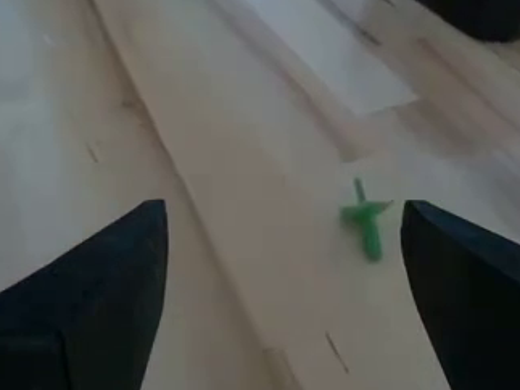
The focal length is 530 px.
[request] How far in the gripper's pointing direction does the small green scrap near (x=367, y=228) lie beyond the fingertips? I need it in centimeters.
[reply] 8.1 centimeters
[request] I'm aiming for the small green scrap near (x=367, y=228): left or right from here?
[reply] right
